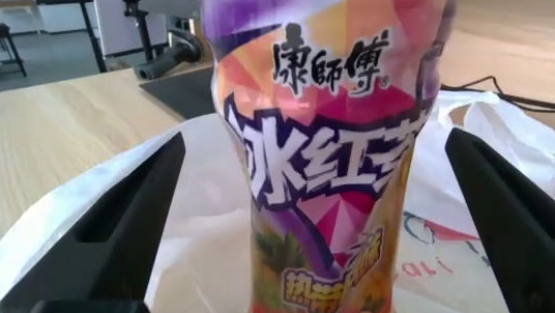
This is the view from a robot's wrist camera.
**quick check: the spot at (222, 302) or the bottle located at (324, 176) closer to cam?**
the bottle located at (324, 176)

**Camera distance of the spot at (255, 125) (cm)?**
about 7.2 centimeters

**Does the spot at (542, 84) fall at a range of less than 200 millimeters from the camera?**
no

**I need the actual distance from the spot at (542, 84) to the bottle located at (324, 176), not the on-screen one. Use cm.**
about 43.3 centimeters

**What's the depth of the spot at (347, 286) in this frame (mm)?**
about 99 millimeters

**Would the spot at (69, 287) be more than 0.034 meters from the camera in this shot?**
yes

